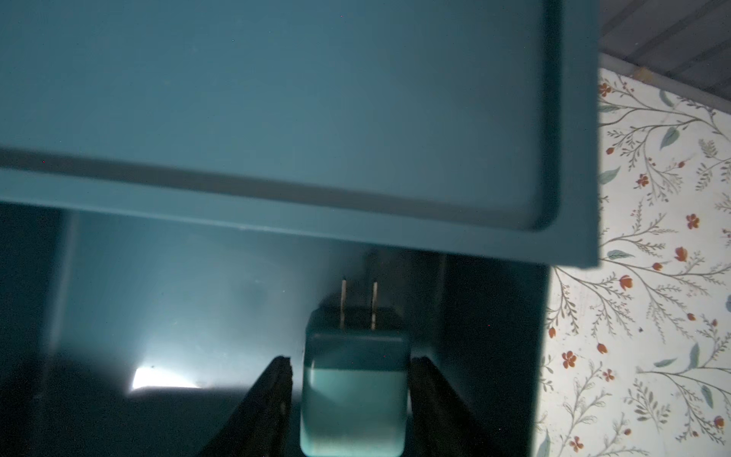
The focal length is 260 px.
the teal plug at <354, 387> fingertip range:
0.3in
